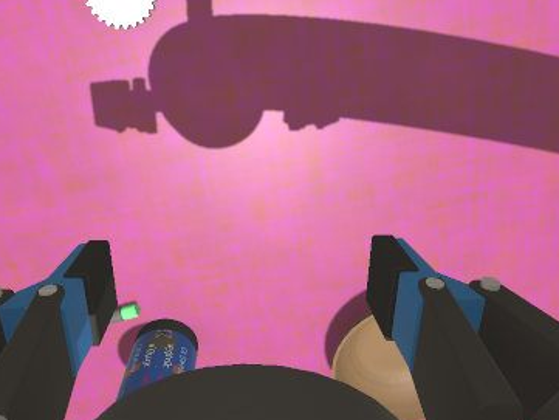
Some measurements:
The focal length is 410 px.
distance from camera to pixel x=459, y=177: 14 inches.
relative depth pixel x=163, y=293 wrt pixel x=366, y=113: 2 inches.
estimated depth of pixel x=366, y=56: 12 inches.
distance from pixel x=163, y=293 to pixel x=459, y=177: 11 inches.
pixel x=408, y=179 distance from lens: 14 inches.
